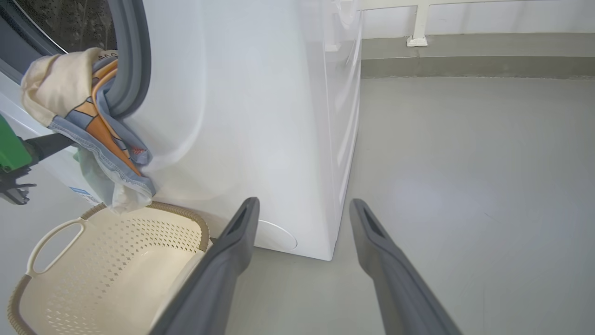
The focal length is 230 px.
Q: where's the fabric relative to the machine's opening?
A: It's hanging out over the lower rim of the round opening.
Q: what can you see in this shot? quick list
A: A white front-loading machine, some bunched fabric, a beige basket, a grey floor, a white rail post, gripper fingers and a green and black tool at the left edge.
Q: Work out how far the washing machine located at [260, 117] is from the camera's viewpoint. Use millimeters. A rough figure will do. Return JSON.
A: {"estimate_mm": 189}
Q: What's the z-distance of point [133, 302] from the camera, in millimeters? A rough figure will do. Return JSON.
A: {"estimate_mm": 382}
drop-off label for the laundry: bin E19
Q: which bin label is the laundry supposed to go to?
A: It should go to bin E19.
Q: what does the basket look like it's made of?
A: Molded plastic
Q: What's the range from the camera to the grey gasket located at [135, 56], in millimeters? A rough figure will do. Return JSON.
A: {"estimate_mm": 198}
